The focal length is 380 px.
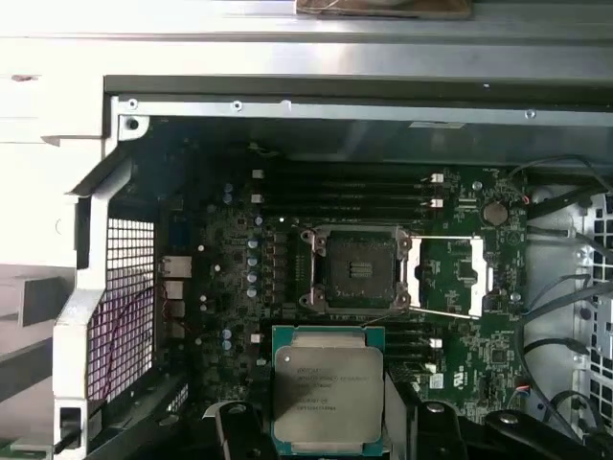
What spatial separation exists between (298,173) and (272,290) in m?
0.104

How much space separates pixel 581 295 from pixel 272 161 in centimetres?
25.4

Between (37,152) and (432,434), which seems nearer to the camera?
(432,434)

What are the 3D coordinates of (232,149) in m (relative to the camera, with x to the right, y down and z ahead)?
(-0.058, -0.067, 0.296)

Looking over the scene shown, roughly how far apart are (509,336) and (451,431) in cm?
27.5

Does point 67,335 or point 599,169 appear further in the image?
point 599,169

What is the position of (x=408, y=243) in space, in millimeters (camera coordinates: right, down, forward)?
(86, 8, 321)

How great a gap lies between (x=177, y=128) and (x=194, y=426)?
188 mm

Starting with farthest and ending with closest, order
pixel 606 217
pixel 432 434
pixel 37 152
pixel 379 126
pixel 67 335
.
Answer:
pixel 37 152 → pixel 606 217 → pixel 379 126 → pixel 67 335 → pixel 432 434

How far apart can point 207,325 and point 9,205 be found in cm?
21.7

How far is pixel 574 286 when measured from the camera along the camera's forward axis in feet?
1.115

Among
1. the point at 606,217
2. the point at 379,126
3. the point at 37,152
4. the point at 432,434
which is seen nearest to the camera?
the point at 432,434

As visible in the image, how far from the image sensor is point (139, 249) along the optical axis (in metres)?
0.269

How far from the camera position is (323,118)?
18.0cm

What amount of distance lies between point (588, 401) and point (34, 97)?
57.0 cm

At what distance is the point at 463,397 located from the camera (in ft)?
1.076

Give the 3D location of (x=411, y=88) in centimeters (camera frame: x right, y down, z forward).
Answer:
(5.0, -6.9, 17.8)

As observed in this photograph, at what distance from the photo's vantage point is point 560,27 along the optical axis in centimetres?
34.9

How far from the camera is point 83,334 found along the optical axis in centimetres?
17.7

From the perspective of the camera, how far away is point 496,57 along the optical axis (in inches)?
13.76

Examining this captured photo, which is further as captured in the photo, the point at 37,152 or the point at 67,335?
the point at 37,152

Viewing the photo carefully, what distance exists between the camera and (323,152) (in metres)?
0.301

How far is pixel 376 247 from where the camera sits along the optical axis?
0.327 meters
